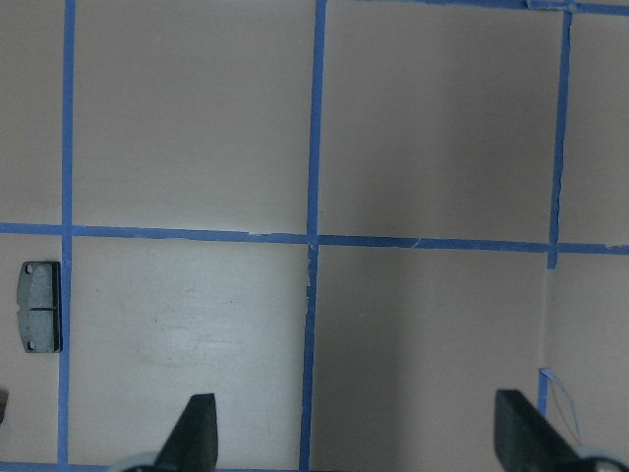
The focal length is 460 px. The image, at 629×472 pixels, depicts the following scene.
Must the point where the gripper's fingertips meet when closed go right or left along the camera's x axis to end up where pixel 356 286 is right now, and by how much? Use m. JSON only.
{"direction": "right", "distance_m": 0.027}

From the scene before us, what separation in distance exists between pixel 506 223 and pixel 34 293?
46.5 centimetres

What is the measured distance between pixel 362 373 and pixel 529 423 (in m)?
0.346

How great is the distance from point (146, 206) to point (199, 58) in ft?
0.495

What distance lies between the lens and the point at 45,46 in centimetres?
43.4

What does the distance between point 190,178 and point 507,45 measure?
1.107 ft

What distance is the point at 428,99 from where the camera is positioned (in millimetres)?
448

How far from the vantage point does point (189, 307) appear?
449 mm

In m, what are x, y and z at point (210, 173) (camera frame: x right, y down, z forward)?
(-0.104, -0.063, 0.444)

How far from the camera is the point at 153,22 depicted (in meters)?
0.436

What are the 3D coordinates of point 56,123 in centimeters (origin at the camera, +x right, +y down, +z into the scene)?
(-25.1, -11.0, 43.8)

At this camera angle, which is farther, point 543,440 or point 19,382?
point 19,382

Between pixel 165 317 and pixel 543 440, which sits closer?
pixel 543 440

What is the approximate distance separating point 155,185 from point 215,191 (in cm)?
5.8

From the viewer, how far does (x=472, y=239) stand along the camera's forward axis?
455 mm

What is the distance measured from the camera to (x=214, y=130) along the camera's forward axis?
1.452 ft

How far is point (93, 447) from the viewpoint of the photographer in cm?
45.2

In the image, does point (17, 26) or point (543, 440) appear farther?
point (17, 26)

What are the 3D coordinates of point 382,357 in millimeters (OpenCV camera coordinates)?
(66, 120, 457)

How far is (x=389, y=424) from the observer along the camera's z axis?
460 millimetres

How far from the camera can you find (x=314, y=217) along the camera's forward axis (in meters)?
0.449

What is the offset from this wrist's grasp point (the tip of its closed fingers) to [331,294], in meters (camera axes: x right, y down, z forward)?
(0.002, -0.001, 0.293)

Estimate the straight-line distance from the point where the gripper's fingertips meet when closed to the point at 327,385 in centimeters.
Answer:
31.0

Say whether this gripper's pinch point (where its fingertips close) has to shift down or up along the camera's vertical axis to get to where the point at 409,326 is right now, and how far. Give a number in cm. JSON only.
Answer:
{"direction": "down", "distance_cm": 3.2}

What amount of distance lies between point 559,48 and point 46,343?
0.578m
